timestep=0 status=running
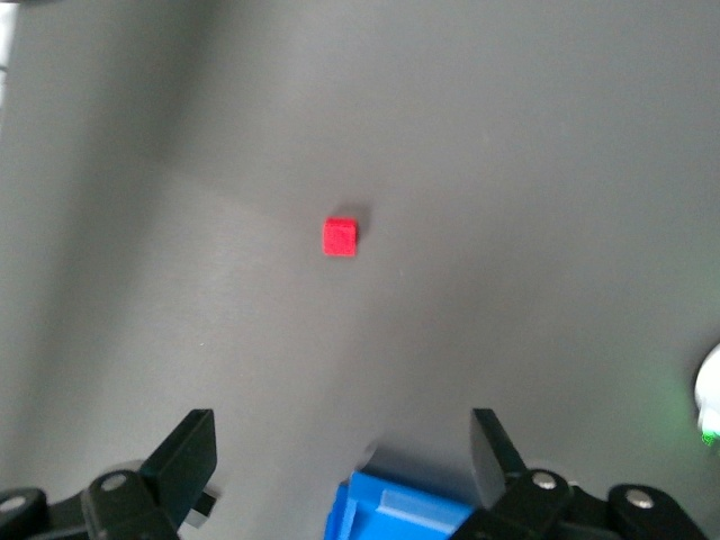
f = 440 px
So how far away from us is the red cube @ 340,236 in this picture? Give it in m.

0.512 m.

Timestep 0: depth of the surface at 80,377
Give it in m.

0.619 m.

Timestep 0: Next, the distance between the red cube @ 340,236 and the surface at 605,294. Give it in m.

0.351 m.

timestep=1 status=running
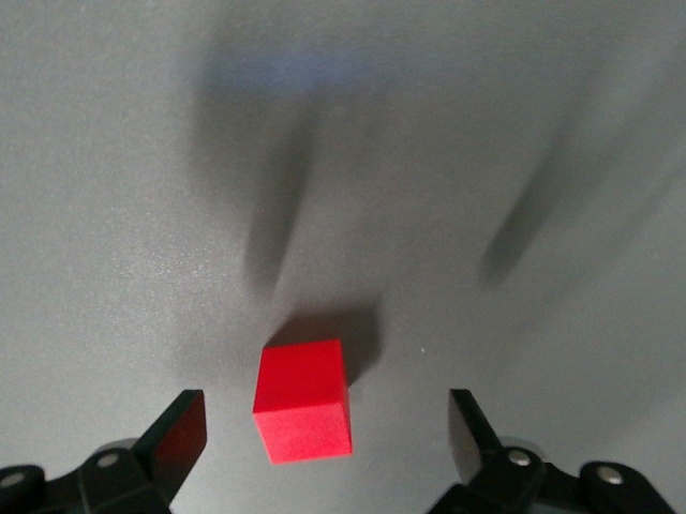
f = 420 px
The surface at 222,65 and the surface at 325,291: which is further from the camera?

The surface at 325,291.

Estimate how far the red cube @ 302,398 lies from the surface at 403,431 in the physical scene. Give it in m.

0.091 m.

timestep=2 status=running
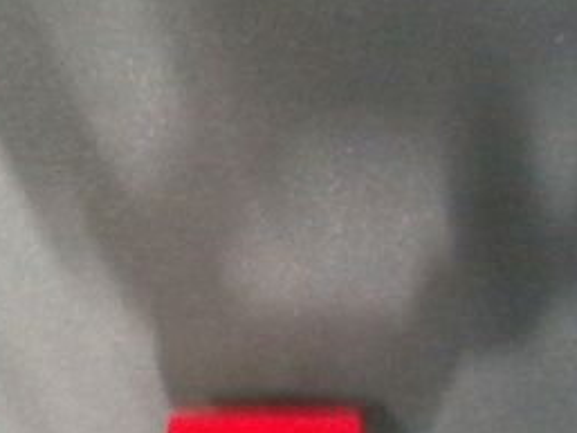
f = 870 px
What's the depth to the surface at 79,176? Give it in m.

0.141 m.

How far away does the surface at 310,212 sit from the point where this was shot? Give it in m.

0.141 m.

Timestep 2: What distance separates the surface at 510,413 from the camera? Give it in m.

0.159 m.

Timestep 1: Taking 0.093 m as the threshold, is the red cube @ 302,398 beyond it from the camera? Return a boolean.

True

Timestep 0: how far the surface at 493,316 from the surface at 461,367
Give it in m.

0.086 m.

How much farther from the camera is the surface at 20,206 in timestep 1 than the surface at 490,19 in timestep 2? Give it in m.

0.022 m.

